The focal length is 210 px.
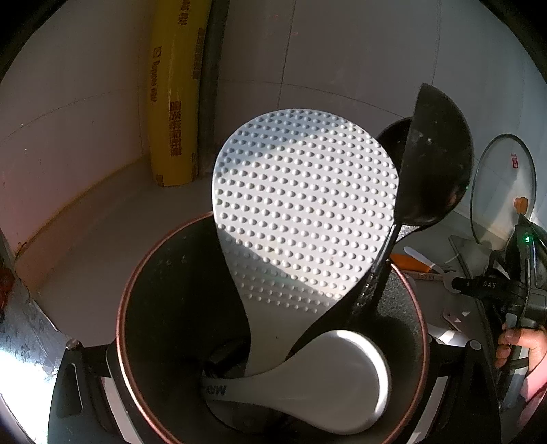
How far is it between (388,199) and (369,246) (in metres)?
0.02

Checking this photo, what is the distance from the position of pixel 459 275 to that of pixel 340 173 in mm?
416

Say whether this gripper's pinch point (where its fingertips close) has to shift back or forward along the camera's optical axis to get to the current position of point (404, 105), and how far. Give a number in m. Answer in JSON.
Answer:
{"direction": "forward", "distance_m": 0.215}

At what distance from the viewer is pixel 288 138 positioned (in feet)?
0.24

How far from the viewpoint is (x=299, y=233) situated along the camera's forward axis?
74 millimetres

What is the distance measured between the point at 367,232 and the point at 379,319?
38mm

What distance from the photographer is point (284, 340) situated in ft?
0.26

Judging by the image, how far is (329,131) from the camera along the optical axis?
7.2 centimetres

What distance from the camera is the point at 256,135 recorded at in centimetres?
7.6

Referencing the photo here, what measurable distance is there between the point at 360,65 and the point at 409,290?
1.531ft

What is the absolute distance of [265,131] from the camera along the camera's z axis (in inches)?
2.95

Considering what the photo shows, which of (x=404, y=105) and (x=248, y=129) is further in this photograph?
(x=404, y=105)

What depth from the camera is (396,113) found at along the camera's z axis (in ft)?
1.20

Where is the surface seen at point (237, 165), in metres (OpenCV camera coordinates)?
(-0.016, -0.025, 0.077)

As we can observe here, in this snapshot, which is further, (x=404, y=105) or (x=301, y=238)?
(x=404, y=105)

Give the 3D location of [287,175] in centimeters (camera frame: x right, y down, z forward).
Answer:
(0.3, -2.0, 7.4)

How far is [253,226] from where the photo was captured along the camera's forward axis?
0.08 metres

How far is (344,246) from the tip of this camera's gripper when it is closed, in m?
0.07

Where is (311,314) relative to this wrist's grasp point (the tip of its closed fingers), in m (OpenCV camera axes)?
(0.013, -0.002, -0.051)

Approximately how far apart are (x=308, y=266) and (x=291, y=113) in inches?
2.31

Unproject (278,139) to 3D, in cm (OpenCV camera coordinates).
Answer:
(0.0, -3.5, 7.4)

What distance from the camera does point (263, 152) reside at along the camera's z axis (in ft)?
0.24
